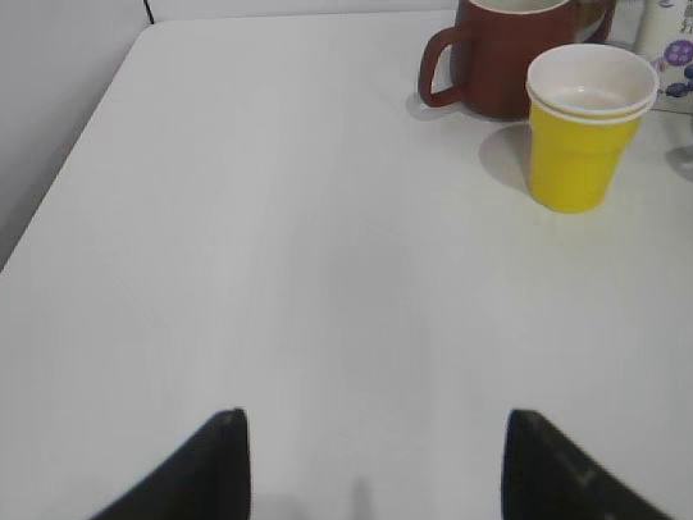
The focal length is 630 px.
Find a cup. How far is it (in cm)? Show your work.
Position in the image: (591, 92)
Endpoints: (593, 45), (593, 208)
Apparent size = 208 - 45 = 163 px
Actual size: about 9.9 cm
Distance = focal length * actual size / apparent size = 630 * 9.9 / 163 = 38.3 cm
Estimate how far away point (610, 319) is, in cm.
34.9
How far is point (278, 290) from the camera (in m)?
0.381
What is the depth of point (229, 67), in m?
0.559
